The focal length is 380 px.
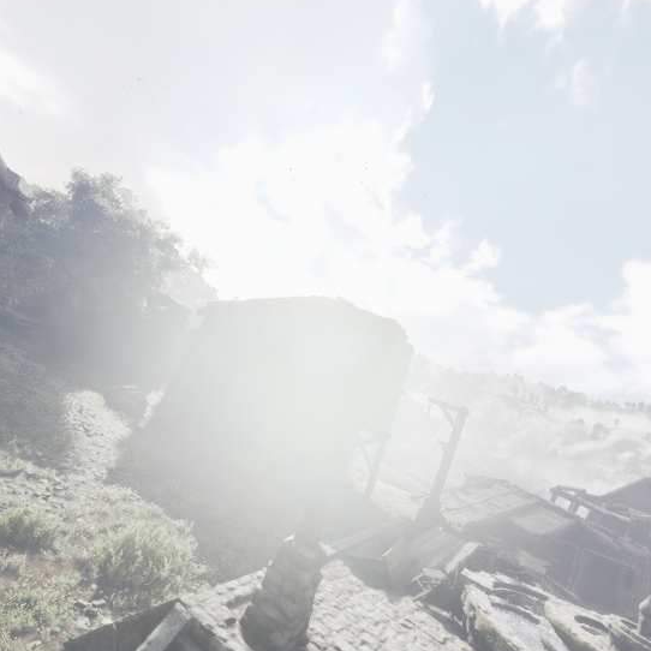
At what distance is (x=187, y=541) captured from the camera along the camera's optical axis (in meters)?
9.92

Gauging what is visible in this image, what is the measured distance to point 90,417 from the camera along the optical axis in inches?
609

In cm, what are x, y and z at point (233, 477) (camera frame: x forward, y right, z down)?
(1669, -396, 653)

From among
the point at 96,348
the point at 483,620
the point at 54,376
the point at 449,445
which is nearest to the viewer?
the point at 483,620

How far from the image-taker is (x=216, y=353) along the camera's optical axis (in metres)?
22.3

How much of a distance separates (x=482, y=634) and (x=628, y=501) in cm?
3804

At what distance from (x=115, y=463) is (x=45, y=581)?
6.53m

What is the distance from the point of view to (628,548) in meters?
20.5

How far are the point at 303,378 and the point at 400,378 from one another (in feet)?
21.0

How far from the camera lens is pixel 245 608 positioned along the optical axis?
5815 millimetres

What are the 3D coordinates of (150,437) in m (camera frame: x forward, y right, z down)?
(17.14, -7.75, 4.97)

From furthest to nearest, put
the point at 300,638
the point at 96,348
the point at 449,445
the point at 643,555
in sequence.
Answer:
the point at 96,348, the point at 643,555, the point at 449,445, the point at 300,638

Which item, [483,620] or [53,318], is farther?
[53,318]

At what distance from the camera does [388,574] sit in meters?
8.55

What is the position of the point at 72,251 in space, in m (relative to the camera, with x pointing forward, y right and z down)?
(21.94, -14.54, -4.25)

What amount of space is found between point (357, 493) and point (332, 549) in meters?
14.8

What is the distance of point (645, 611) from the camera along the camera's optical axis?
7486mm

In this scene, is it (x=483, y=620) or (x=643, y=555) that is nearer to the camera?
(x=483, y=620)

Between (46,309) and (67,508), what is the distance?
26749mm

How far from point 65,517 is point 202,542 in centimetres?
342

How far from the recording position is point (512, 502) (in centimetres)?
2504

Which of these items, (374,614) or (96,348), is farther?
(96,348)

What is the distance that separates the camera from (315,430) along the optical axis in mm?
21402
